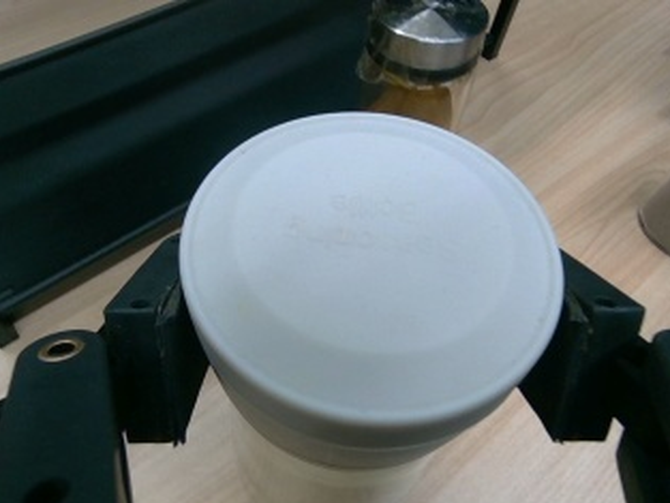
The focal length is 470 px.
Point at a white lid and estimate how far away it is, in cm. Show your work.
Position in the image: (369, 257)
Edges: (183, 279), (561, 279)
Apparent size = 561 − 183 = 378 px
Real size ≈ 6.2 cm
Distance from the camera = focal length × real size ÷ apparent size = 470 × 6.2 ÷ 378 = 7.7 cm
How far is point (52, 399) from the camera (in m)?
0.061
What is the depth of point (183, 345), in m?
0.081
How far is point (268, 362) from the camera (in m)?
0.067
